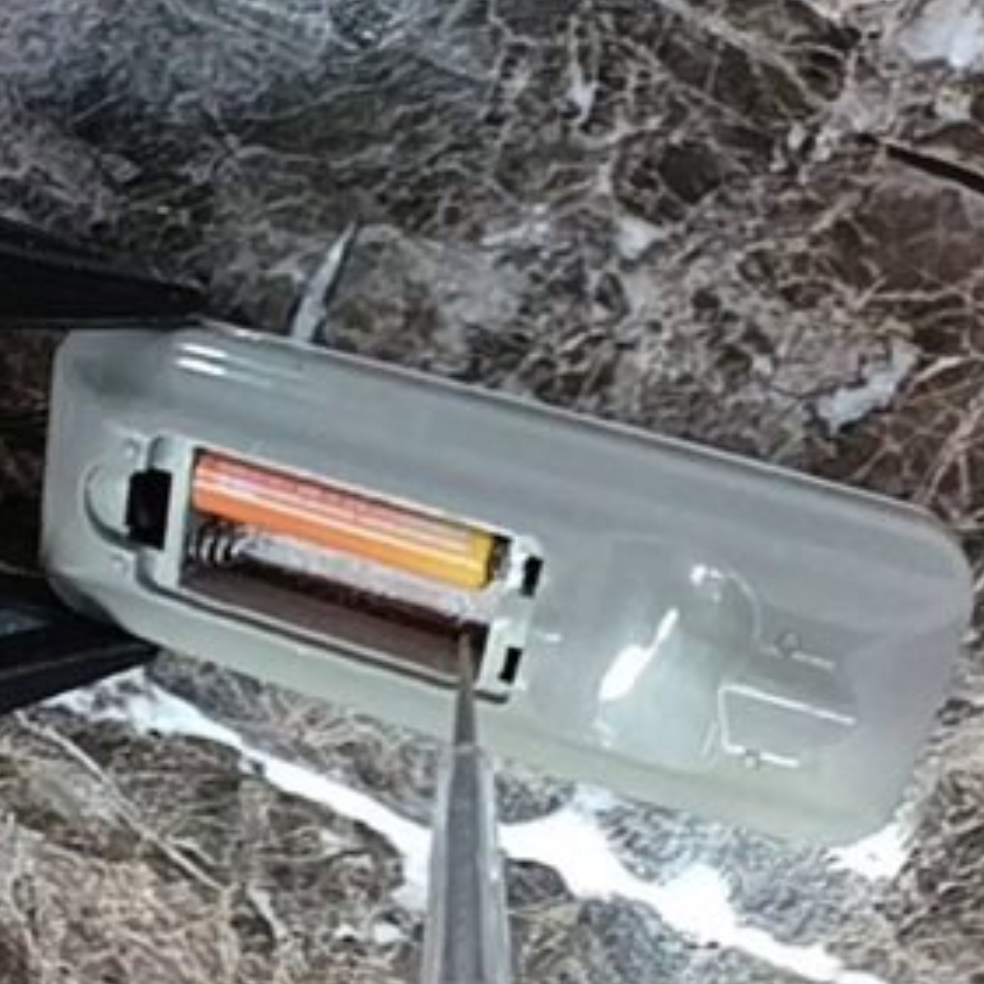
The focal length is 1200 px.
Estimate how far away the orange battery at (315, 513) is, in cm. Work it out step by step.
True size: about 4.2 cm
Opposite edges: (195, 479), (492, 565)
Size in the image = sqrt((492 - 195)^2 + (565 - 479)^2) = 309 px
Distance from the camera = focal length * true size / size in the image = 1200 * 4.2 / 309 = 16.3 cm
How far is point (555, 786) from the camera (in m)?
0.181
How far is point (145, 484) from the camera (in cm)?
16.8
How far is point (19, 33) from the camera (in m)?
0.180
